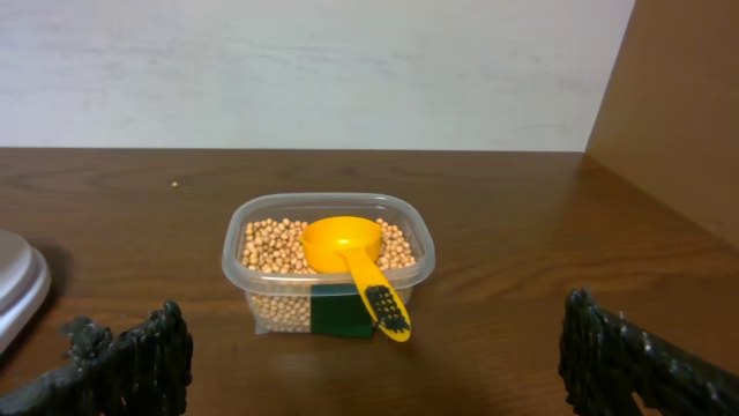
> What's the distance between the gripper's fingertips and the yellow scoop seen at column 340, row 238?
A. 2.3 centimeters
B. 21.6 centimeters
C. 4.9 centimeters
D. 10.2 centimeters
B.
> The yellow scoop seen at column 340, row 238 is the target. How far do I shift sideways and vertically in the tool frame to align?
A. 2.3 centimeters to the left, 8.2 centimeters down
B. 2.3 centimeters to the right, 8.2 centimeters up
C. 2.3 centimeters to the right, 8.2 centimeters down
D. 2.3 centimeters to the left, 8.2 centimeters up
A.
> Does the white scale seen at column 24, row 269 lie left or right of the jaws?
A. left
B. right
A.
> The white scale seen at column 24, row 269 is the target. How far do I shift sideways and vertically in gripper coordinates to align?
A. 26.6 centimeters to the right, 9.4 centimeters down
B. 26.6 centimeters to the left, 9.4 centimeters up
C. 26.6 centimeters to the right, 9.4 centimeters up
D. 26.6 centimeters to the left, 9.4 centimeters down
D.
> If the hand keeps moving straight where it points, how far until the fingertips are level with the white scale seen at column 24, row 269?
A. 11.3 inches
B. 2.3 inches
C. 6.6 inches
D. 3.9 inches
C.
